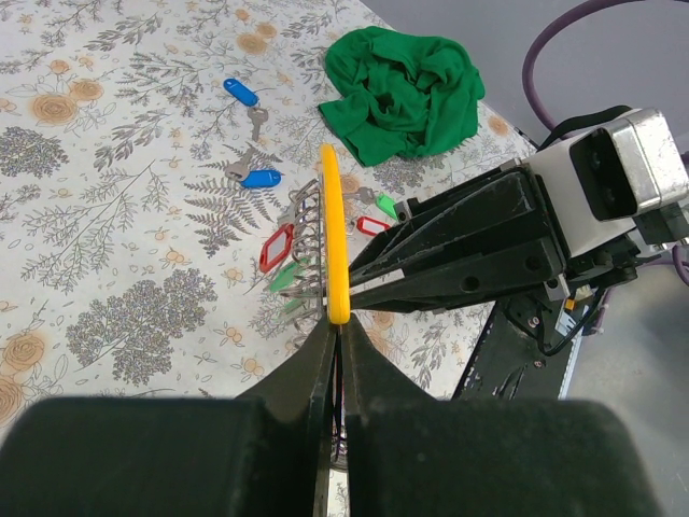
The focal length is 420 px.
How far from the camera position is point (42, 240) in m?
0.371

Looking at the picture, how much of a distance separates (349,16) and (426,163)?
28.3 centimetres

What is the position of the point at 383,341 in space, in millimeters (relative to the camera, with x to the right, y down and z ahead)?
(40, 85, 458)

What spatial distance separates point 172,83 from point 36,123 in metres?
0.149

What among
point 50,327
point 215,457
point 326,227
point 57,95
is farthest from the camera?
point 57,95

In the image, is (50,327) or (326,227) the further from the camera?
(50,327)

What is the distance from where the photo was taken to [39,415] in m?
0.033

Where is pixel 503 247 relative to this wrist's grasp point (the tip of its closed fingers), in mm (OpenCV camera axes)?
(85, -27, 69)

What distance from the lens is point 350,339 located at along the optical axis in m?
0.112

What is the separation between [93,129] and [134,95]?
6.5 centimetres

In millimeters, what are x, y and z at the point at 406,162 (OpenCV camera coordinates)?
(82, -141, 581)

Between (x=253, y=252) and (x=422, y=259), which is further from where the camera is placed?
(x=253, y=252)

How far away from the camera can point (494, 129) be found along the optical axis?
0.689 m

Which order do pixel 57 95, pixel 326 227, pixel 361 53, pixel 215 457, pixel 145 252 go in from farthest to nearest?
pixel 361 53 > pixel 57 95 > pixel 145 252 > pixel 326 227 > pixel 215 457

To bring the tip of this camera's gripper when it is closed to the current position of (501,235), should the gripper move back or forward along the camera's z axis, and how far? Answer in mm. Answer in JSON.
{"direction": "forward", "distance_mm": 68}

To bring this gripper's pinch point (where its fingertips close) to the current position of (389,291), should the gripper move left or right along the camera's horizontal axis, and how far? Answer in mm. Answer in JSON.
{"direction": "right", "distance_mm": 26}

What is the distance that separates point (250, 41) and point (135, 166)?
25.5 centimetres

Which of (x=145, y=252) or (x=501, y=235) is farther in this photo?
(x=145, y=252)

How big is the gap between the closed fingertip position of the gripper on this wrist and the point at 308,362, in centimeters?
5.4

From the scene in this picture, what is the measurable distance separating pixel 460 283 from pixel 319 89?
1.464 ft

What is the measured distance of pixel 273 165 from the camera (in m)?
0.497

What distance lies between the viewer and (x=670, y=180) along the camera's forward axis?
0.563 ft

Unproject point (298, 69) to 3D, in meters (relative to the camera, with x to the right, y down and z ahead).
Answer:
(-0.067, -0.269, 0.577)

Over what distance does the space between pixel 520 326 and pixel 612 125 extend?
397mm

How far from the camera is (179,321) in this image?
15.26 inches

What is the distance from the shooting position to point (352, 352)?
0.101 meters

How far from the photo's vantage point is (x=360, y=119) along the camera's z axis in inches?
21.90
